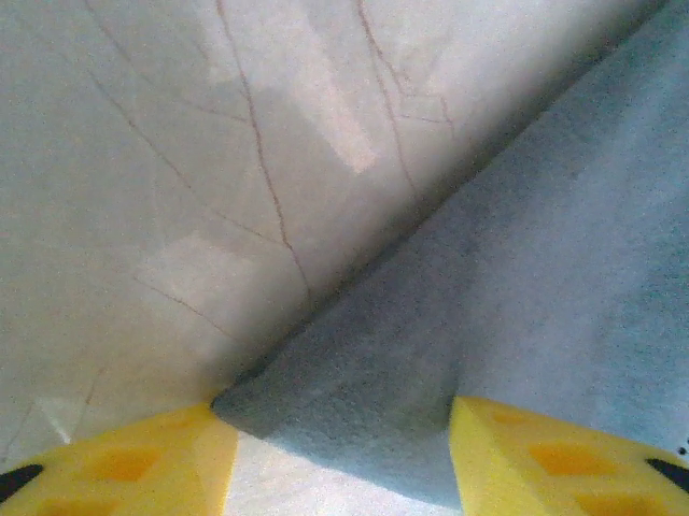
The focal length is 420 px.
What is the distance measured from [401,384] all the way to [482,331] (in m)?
0.022

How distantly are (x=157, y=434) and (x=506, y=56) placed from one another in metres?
0.088

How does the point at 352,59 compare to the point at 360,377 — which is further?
the point at 360,377

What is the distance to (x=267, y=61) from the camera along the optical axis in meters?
0.053

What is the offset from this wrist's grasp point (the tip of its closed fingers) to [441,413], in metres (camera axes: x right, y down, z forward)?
(0.023, 0.000, 0.004)

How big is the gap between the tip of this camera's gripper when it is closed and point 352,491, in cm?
7.3

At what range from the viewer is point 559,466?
0.073 metres

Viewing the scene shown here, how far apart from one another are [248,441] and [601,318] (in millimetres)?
96

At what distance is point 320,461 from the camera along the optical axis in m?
0.093

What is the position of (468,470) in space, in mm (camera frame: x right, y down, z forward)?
(25, 40, 80)

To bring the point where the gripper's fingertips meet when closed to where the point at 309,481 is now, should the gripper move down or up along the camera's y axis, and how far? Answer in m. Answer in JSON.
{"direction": "down", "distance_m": 0.033}

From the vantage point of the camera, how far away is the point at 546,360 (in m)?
0.108

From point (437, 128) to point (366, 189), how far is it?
0.016 m

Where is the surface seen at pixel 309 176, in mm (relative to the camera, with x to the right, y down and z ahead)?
(-4, -13, 66)

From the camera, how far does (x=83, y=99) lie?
46mm

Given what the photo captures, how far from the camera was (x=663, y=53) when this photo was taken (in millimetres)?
76

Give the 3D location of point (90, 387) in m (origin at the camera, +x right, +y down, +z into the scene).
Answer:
(-0.041, 0.021, 0.070)

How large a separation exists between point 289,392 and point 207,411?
16 mm

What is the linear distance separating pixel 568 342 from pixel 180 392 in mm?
95

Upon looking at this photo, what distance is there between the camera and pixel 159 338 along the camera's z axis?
0.231 feet

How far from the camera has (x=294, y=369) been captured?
0.272ft

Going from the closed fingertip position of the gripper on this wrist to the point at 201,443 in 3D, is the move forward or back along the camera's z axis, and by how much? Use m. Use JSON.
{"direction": "back", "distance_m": 0.020}

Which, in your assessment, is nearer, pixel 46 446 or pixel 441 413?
pixel 46 446

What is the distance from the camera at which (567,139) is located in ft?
0.261

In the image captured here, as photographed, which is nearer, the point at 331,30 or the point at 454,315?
the point at 331,30
